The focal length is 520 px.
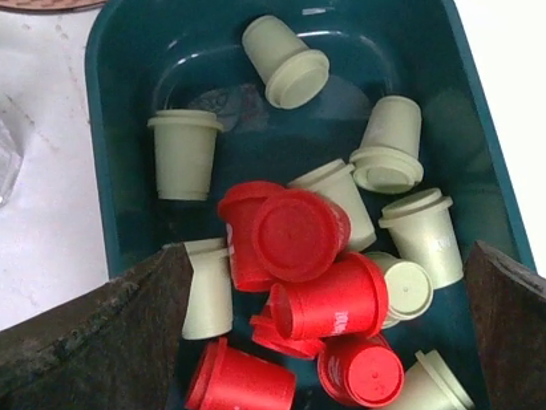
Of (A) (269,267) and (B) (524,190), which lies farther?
(B) (524,190)

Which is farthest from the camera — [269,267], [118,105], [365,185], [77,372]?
[365,185]

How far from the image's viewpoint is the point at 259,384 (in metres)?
0.230

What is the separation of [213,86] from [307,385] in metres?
0.162

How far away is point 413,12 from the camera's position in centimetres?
24.6

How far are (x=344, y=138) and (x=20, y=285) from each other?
0.600 ft

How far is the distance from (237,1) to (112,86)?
0.077m

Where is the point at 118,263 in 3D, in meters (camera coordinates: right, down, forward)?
(-0.059, 0.022, 0.204)

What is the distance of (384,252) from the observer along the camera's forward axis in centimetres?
25.3

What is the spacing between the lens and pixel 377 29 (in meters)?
0.276

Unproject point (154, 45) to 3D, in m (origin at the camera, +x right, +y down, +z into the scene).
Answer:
(-0.060, -0.081, 0.264)

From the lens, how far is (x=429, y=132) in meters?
0.261

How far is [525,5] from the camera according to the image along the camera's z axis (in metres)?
0.297

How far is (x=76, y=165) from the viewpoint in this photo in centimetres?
28.0

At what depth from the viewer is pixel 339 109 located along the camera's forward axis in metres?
0.280

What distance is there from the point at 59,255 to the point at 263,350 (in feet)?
0.378

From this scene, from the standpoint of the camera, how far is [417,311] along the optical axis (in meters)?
0.223

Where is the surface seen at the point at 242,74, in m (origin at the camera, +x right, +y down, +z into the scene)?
(-0.016, -0.071, 0.283)

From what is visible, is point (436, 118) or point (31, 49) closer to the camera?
point (436, 118)

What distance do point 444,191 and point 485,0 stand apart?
128 mm

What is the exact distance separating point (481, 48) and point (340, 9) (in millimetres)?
88

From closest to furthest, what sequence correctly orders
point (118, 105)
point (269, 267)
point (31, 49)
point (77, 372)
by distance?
point (77, 372), point (269, 267), point (118, 105), point (31, 49)
